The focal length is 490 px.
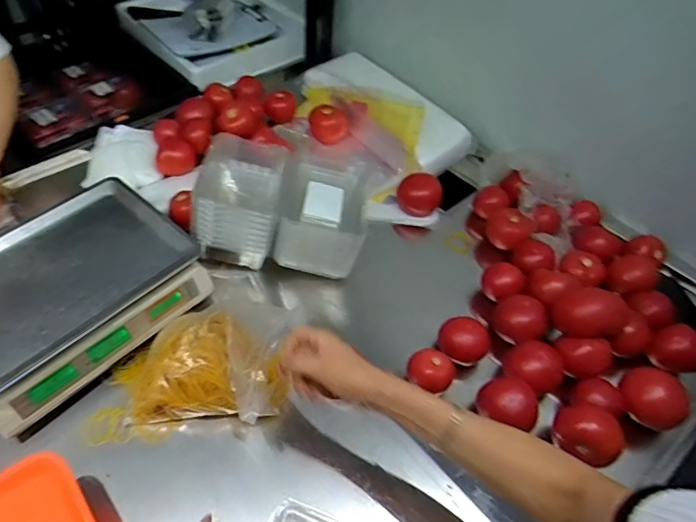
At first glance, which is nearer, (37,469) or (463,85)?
(37,469)

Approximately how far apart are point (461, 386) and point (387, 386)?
14.02 inches

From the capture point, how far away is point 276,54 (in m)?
1.33

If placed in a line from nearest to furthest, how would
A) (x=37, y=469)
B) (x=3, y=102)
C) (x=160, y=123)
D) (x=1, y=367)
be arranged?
(x=37, y=469), (x=1, y=367), (x=3, y=102), (x=160, y=123)

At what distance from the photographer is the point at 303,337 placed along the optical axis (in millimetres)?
561

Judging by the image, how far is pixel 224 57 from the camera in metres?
1.27

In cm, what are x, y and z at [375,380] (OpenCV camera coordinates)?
(2.8, 12.4, 51.7)

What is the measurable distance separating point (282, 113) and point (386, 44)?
0.28 metres

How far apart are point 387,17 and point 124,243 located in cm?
71.8

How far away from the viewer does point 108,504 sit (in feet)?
2.25

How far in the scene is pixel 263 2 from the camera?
139.3 centimetres

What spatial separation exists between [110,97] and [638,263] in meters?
1.25

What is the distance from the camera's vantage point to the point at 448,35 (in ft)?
2.97

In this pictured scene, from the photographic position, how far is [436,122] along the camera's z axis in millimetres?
1076

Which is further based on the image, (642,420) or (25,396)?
(642,420)

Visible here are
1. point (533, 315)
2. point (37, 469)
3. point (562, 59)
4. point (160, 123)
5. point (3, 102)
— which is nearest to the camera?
point (37, 469)

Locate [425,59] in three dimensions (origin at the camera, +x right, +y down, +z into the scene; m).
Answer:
(0.154, -0.408, 1.022)

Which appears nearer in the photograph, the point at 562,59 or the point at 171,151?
the point at 562,59

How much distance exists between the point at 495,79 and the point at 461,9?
0.413ft

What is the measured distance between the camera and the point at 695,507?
1.084 feet

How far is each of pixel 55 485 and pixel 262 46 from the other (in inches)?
45.61

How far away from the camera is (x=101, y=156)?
967mm

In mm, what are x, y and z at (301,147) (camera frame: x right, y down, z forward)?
(-95, -230, 997)
